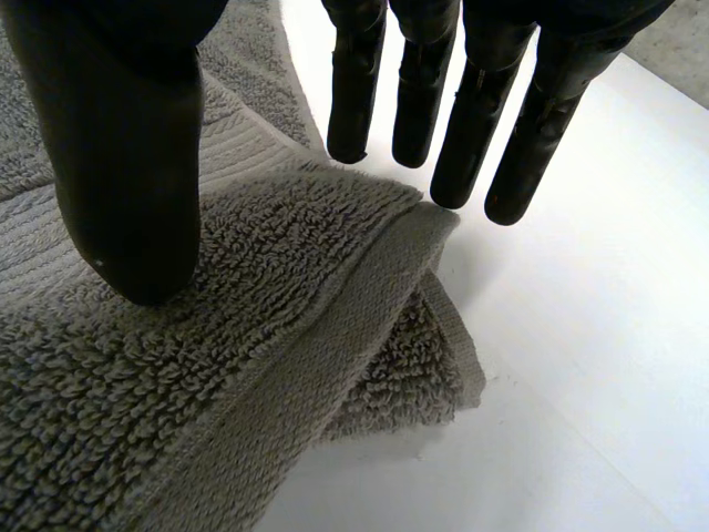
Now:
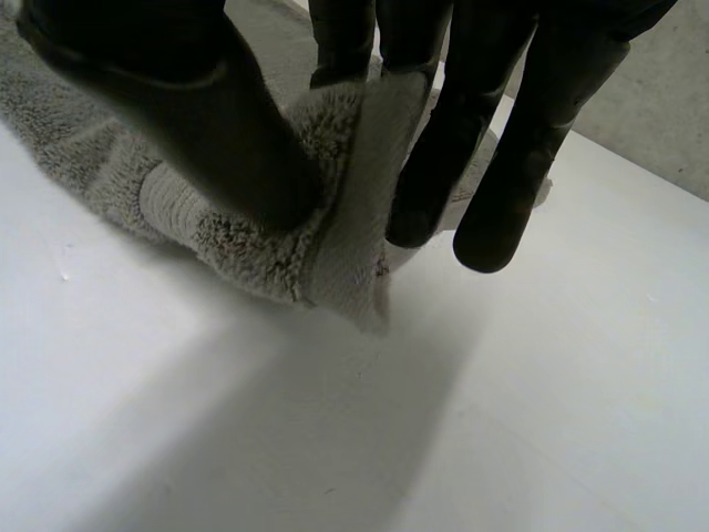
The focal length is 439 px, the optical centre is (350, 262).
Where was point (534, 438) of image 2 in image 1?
[576, 419]
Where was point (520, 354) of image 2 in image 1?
[574, 325]
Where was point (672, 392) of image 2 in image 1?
out of view
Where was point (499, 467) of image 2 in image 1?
[531, 444]
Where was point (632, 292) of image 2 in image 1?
out of view
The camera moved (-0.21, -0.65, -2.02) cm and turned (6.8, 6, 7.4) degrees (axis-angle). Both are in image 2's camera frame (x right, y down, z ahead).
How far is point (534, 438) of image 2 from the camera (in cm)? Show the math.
In image 1: (576, 419)
Lens distortion: small
With the camera's turn undone = (576, 419) rotated by (-6.8, -6, -7.4) degrees = (551, 443)
Shift in x = 551 - 534 = 17 px
Pixels from centre = 551 - 350 = 201 px
Depth = (focal length * move right - pixels from centre * move ahead) / shift = (439 * (-0.21) - 201 * (-2.02)) / 17 = (-92.19 - (-406.02)) / 17 = 313.83 / 17 = 18.5 cm
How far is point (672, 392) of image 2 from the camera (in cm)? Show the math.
In image 1: out of view, so can't triangulate
Depth ≈ 22.9 cm
